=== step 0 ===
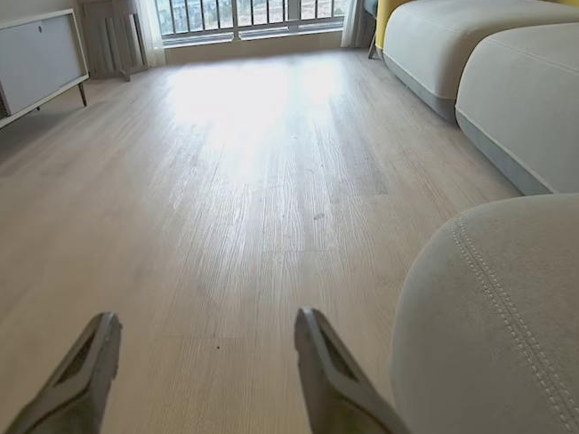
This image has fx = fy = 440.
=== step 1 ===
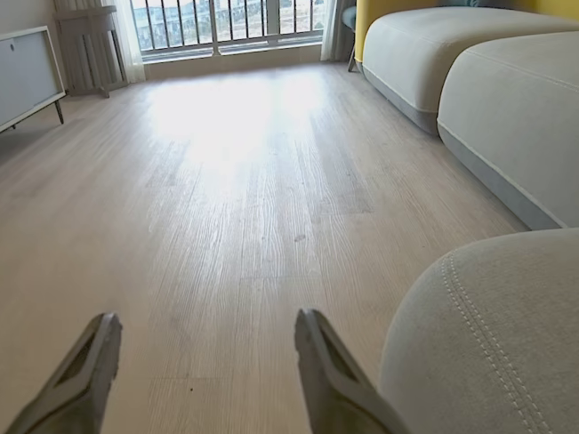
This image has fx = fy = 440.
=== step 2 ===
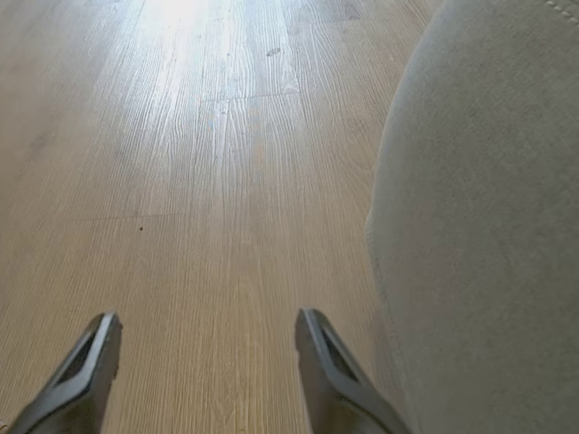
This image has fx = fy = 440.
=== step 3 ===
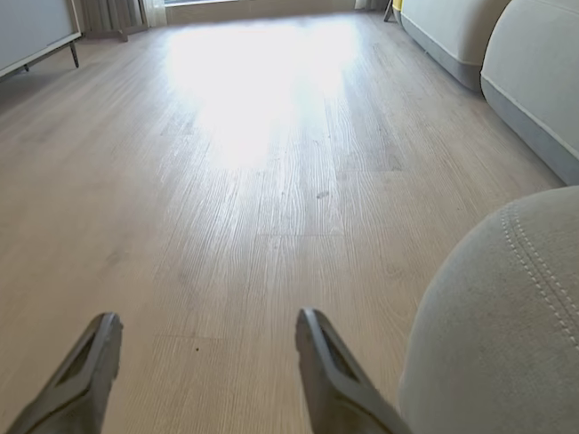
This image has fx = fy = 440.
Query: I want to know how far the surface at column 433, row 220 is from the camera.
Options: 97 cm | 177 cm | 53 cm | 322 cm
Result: 97 cm
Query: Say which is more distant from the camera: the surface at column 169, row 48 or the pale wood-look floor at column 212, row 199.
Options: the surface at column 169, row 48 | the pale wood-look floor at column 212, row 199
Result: the surface at column 169, row 48
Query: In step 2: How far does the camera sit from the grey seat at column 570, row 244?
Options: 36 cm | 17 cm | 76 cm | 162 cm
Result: 17 cm
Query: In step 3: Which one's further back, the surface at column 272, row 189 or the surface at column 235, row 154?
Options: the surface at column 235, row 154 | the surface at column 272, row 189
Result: the surface at column 235, row 154
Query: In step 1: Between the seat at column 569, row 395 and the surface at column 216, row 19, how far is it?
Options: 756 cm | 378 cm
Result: 378 cm
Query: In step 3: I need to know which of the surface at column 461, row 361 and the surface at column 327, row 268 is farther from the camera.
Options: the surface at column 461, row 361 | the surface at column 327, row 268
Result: the surface at column 327, row 268
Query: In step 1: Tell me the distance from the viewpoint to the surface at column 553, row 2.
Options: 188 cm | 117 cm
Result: 188 cm
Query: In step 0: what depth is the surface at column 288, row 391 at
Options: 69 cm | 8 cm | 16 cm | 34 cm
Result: 69 cm
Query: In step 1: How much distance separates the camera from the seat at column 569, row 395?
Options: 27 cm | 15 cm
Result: 27 cm
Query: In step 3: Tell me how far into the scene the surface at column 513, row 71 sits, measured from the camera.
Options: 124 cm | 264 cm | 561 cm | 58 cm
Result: 124 cm
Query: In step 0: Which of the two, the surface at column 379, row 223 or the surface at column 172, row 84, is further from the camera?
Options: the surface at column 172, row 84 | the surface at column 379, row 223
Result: the surface at column 172, row 84
